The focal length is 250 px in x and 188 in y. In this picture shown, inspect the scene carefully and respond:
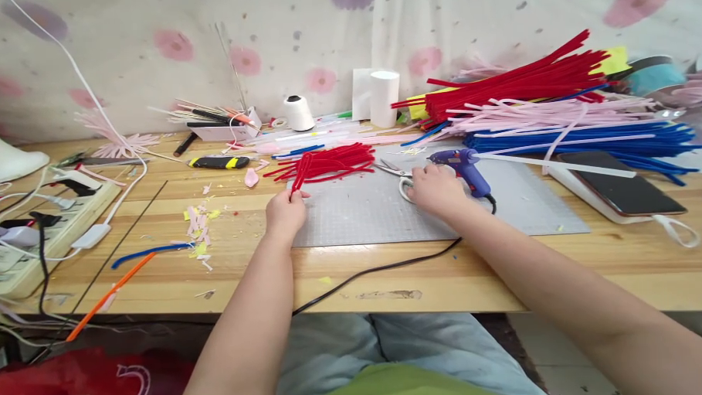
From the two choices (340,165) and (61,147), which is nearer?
(340,165)

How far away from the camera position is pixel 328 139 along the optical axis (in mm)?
566

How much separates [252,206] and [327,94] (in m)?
0.417

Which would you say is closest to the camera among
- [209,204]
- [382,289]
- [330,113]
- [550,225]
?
[382,289]

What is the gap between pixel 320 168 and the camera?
1.577 ft

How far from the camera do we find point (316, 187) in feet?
1.523

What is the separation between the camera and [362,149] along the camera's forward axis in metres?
0.501

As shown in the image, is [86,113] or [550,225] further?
[86,113]

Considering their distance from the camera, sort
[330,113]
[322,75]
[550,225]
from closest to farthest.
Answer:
[550,225] < [322,75] < [330,113]

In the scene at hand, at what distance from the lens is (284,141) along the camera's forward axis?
22.70 inches

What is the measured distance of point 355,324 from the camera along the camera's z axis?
41.3 cm

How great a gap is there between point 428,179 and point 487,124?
24.6 cm

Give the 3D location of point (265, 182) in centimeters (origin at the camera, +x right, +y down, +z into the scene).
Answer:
(-17.6, -4.2, 48.8)

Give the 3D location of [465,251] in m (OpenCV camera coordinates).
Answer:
(0.157, 0.098, 0.358)

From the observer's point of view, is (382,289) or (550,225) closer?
(382,289)

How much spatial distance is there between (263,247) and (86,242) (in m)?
0.349

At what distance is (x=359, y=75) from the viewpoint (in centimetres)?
53.8

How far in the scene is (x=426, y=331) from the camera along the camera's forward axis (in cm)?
38.1

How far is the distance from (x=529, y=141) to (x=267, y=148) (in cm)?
53.2

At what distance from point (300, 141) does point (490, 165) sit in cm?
40.2

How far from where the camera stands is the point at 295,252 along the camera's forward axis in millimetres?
371

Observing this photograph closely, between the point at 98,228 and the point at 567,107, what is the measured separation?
0.917m

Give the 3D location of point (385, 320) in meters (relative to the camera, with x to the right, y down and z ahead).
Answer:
(0.057, 0.276, 0.436)
